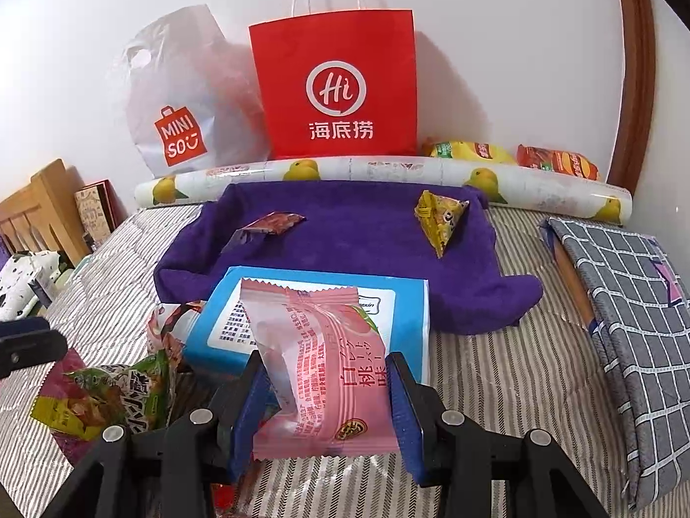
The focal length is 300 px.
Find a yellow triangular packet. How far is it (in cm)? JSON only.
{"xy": [440, 214], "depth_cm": 29.8}
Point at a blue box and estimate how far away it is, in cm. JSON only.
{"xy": [410, 311], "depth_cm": 18.5}
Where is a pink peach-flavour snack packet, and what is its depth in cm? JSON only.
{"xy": [322, 370], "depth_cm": 9.4}
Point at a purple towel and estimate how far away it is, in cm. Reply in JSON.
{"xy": [361, 237], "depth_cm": 34.7}
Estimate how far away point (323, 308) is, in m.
0.112
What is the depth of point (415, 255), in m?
0.314
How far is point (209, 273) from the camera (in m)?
0.322
